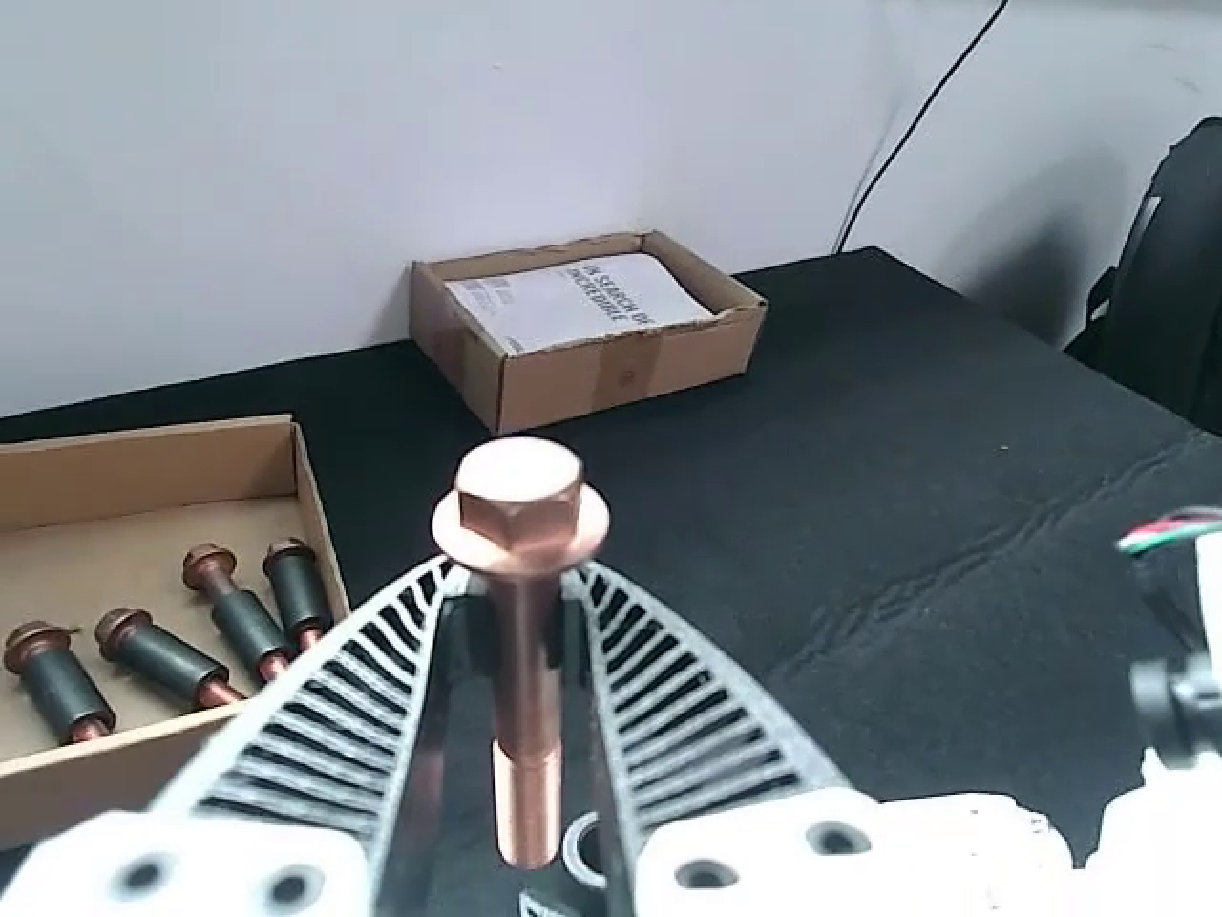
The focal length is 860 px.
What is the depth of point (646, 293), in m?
0.59
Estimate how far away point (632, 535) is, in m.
0.45
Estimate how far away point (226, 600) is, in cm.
34.0
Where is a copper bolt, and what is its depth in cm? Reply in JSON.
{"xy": [520, 520], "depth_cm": 11.1}
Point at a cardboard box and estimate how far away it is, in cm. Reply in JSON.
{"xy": [583, 377], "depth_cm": 49.5}
